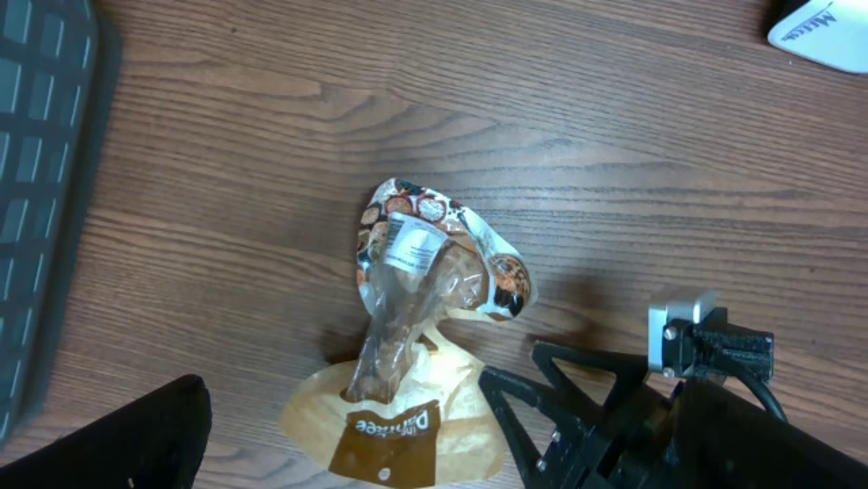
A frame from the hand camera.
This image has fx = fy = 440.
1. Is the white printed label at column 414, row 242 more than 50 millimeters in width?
Nope.
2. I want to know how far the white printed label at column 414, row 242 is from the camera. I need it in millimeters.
~290 millimeters.
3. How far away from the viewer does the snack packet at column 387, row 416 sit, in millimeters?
~288 millimeters.
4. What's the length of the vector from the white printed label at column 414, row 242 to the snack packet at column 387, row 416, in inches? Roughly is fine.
~5 inches.
